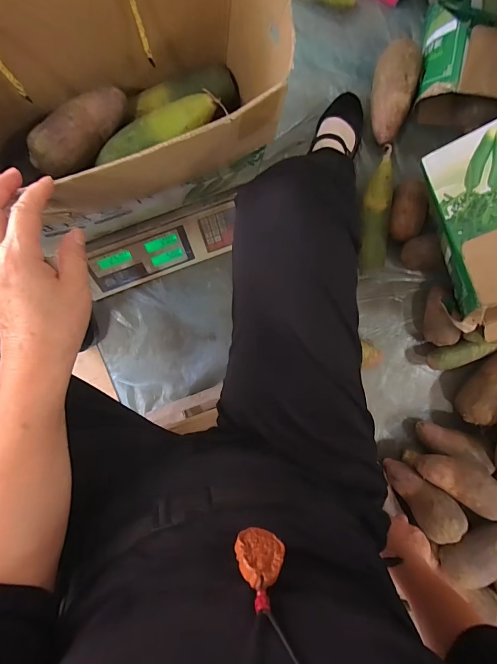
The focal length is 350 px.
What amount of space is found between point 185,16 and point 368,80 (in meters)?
0.44

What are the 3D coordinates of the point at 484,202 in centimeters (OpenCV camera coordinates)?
(33.7, -18.4, 50.3)

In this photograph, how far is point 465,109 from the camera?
657mm

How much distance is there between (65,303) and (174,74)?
36.9 cm

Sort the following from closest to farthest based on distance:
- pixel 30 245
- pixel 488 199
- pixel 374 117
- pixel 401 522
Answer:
pixel 30 245, pixel 488 199, pixel 401 522, pixel 374 117

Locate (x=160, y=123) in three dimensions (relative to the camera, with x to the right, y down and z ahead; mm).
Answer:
(-113, -267, 453)

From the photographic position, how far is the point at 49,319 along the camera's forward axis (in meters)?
0.25

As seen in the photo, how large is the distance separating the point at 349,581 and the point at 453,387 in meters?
0.62

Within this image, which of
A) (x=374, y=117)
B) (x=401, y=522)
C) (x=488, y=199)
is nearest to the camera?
(x=488, y=199)

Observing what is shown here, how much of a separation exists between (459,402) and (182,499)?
25.76 inches

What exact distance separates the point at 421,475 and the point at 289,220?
2.015 feet

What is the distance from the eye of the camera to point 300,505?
31.5 cm

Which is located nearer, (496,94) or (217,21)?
(217,21)

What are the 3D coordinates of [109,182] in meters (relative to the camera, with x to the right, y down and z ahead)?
(-0.129, -0.138, 0.327)

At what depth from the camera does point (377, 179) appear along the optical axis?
0.64m

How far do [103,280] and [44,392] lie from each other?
411mm

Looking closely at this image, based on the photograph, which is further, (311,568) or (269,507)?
(269,507)

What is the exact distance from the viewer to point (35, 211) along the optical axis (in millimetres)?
259

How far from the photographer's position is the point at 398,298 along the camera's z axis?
0.74m

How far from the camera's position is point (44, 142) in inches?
16.91

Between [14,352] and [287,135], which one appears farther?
[287,135]

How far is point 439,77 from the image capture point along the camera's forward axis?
606 mm

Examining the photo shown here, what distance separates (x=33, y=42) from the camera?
0.36 m
